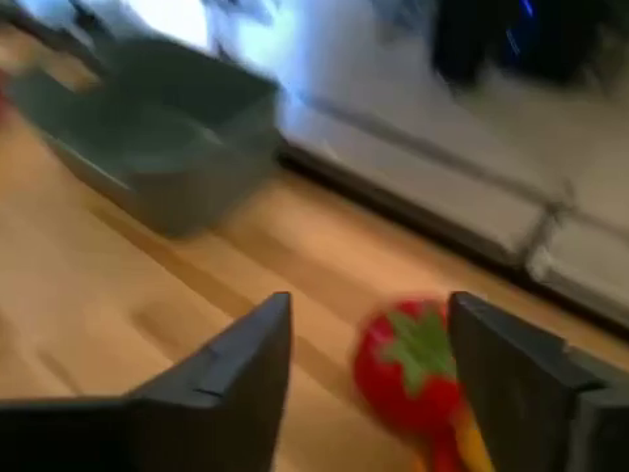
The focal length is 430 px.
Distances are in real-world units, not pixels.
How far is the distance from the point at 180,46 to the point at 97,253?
0.200m

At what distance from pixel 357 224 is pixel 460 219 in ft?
0.267

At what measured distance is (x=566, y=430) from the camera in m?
0.059

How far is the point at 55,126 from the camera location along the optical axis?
39.1 cm

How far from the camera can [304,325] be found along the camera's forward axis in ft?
0.915

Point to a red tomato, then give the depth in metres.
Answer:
[406, 367], 0.201 metres

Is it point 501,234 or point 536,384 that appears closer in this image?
point 536,384

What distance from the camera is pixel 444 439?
0.218 meters

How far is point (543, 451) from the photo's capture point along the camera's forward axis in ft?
0.213

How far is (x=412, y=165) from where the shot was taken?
41.1cm

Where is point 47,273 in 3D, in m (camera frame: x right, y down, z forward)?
(-0.185, 0.026, 0.305)

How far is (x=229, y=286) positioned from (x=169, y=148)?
171mm

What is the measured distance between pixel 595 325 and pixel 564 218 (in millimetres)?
116

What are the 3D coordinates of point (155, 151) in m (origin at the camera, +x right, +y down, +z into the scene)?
(-0.146, -0.078, 0.399)

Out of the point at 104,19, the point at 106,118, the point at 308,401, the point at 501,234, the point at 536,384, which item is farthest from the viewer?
the point at 104,19

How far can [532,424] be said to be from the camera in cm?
6.8

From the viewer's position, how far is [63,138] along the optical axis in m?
0.397

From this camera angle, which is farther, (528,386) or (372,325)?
(372,325)
